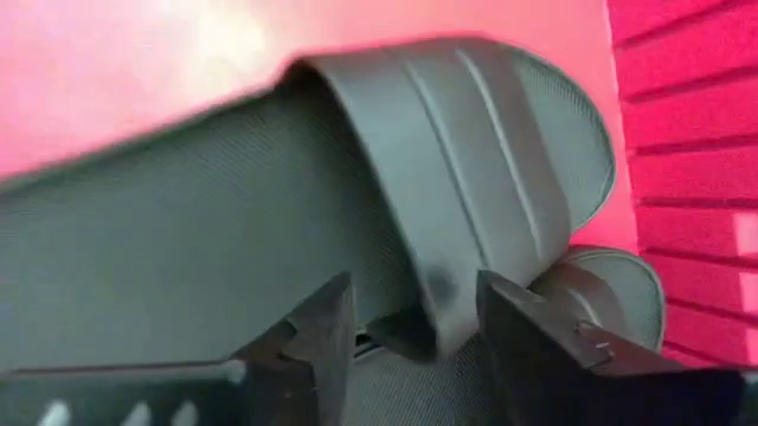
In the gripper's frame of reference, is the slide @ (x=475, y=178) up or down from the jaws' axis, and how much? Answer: Up: 2.3 cm.
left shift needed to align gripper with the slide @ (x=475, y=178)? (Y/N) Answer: N.
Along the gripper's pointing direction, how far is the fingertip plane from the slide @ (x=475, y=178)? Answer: About 3.1 cm.
